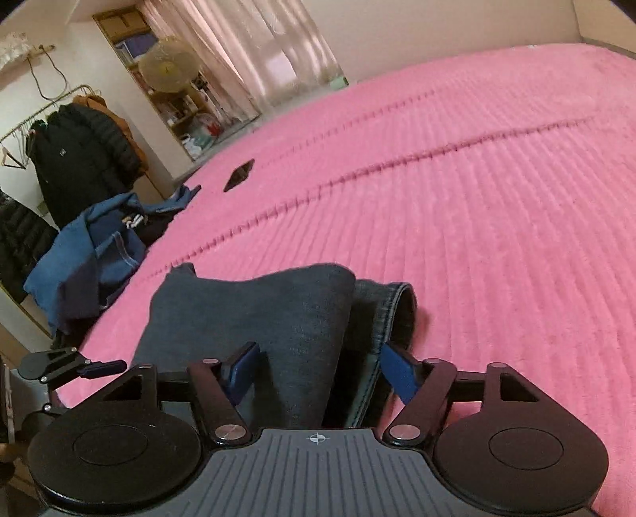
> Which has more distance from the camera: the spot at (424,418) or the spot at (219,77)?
That would be the spot at (219,77).
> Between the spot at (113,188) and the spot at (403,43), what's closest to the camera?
I'd say the spot at (403,43).
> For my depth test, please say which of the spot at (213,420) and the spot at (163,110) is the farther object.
The spot at (163,110), by depth.
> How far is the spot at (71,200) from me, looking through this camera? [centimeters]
Looks like 100.8 centimeters.
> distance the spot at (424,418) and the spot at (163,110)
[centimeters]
Estimated: 258.3 centimeters.
